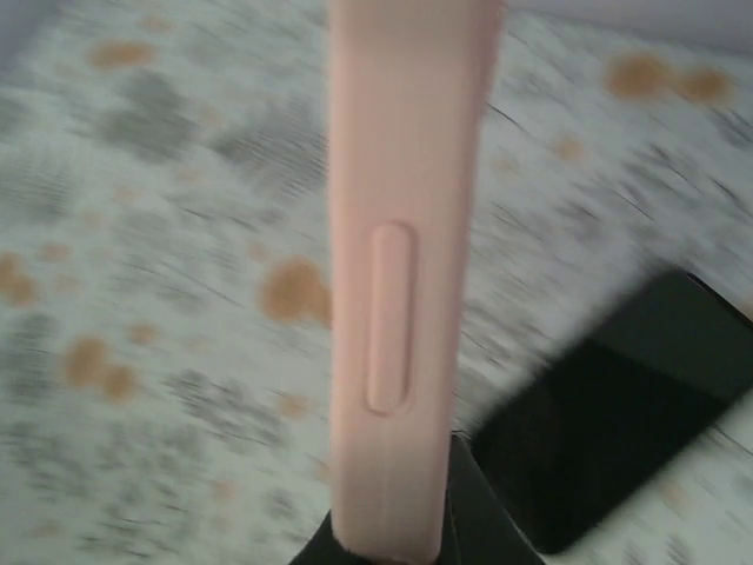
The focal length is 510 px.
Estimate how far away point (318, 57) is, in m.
0.42
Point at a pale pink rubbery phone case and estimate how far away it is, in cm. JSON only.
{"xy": [413, 47], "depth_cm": 4.1}
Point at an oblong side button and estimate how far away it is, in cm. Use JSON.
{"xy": [392, 244], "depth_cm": 4.5}
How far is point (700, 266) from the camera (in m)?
0.27
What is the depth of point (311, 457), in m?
0.29
